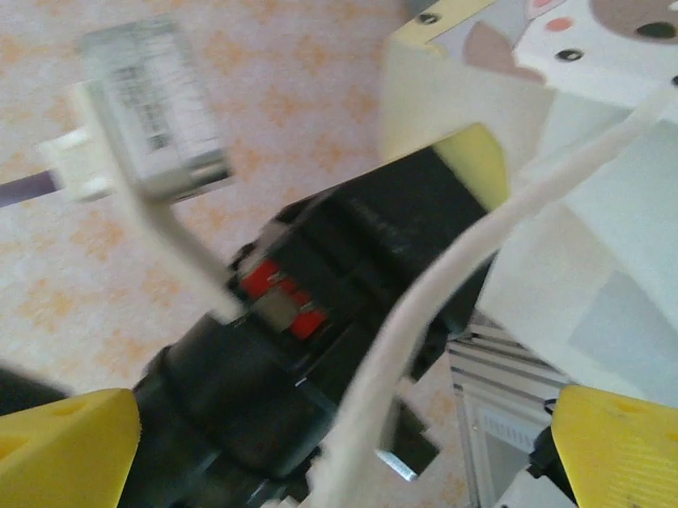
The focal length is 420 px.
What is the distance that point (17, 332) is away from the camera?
450 millimetres

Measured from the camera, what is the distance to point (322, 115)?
0.60 meters

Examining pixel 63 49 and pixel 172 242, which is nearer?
pixel 172 242

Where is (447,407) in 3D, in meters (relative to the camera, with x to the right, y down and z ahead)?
(0.172, 0.260, 0.680)

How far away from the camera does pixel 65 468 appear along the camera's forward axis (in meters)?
0.07

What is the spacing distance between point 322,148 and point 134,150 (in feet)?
1.71

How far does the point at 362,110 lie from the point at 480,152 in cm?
53.6

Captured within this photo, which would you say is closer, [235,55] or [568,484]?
[568,484]

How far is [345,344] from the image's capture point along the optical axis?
9.3 cm

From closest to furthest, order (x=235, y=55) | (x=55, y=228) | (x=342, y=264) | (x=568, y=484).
(x=342, y=264)
(x=568, y=484)
(x=55, y=228)
(x=235, y=55)

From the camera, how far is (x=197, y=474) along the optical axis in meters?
0.11

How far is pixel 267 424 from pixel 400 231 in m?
0.06

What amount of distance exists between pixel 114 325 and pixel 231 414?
45.3 centimetres

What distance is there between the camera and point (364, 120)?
0.63 meters

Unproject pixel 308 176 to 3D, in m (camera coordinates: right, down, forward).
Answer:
(-0.049, -0.106, 0.592)

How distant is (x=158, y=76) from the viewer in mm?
99

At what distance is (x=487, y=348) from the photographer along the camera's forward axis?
1.959 ft
